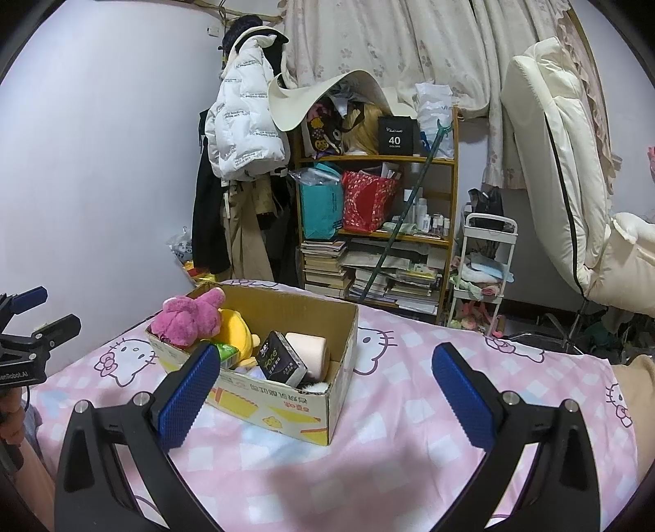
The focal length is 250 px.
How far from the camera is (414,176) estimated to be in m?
1.092

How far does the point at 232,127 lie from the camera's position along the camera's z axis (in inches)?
29.76

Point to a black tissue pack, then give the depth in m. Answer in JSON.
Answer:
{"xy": [283, 360], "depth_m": 0.253}

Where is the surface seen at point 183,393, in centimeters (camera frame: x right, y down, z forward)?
(-5.0, 4.3, 7.1)

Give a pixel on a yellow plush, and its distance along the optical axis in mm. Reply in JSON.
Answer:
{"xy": [235, 329], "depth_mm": 337}

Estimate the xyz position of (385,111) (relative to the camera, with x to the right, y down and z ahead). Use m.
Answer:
(0.247, -0.670, 0.881)

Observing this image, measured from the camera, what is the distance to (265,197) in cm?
114.6

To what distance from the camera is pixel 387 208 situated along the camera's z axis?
1.048 meters

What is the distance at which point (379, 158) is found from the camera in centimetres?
90.9

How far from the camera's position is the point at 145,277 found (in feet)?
3.420

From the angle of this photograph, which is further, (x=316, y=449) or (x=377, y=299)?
(x=377, y=299)

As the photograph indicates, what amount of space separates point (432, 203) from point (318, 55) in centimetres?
99.5

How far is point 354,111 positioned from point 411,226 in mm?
545

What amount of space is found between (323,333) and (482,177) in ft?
3.478

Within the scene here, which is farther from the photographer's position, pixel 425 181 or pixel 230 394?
pixel 425 181

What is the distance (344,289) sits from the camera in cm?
118.5

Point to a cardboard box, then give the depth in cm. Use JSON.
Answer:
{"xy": [283, 402], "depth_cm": 21.2}

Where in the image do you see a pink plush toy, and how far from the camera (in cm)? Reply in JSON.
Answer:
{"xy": [186, 317], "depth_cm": 25.1}

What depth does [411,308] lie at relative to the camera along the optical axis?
106.9 cm

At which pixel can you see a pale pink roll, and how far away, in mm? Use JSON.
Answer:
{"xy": [309, 349], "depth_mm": 287}

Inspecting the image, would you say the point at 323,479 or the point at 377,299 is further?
the point at 377,299

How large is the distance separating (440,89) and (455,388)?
1076 millimetres
